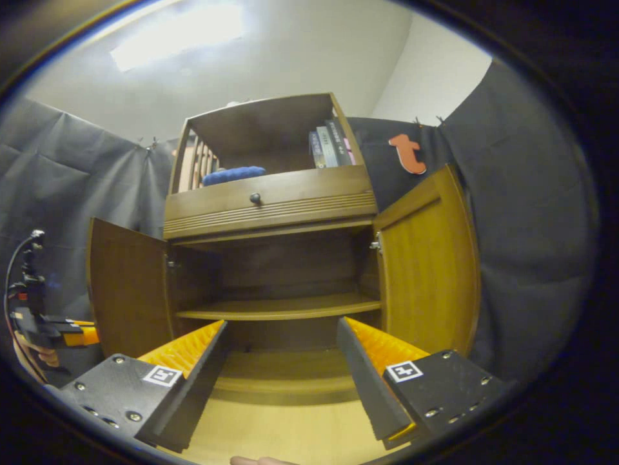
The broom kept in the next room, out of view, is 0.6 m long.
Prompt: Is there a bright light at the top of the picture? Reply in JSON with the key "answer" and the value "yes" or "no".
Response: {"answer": "yes"}

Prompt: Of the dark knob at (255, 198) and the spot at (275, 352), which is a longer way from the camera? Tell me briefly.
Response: Probably the spot at (275, 352).

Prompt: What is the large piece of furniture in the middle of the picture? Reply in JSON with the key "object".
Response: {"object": "wooden cabinet"}

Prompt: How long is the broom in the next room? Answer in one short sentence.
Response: The broom is 0.6 m long.

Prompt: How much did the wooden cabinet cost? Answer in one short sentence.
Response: I can't tell the cabinet's price from the photo.

